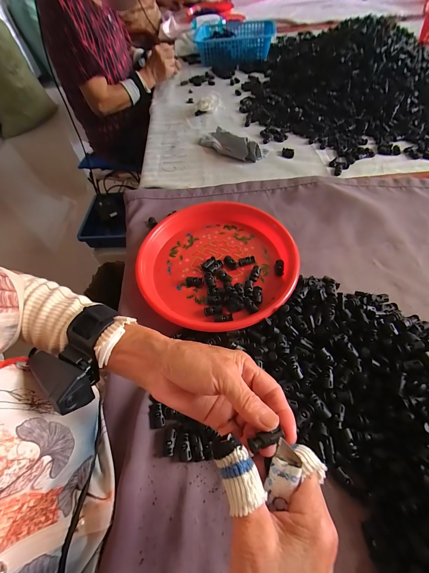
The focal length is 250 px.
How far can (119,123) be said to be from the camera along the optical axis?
2.974 ft

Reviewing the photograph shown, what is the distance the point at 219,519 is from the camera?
251mm

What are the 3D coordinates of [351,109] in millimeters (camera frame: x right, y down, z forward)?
(348, -449, 629)

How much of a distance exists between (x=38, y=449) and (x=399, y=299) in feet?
1.530

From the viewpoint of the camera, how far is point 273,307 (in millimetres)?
346

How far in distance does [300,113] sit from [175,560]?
0.875 m

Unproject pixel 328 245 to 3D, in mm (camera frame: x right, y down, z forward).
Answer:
(202, -72, 437)

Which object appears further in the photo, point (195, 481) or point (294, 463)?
point (195, 481)

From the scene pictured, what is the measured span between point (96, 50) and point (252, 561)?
3.599 feet

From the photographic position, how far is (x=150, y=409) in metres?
0.306

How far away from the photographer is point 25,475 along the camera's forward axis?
7.27 inches

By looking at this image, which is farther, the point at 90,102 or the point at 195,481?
the point at 90,102

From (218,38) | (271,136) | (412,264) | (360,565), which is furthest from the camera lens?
(218,38)

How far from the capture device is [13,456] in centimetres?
17.6

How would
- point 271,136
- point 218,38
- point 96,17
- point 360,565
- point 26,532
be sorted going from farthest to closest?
point 218,38 → point 96,17 → point 271,136 → point 360,565 → point 26,532

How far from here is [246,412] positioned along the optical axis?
18.8cm

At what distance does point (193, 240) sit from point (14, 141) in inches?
86.87

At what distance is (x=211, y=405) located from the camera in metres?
0.223

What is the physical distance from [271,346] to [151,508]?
21.7 cm

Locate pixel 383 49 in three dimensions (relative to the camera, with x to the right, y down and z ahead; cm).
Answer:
(43.5, -61.0, 63.8)

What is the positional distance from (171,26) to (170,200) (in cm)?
132.7

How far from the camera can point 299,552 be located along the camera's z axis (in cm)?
14.3

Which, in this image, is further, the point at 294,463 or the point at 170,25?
the point at 170,25
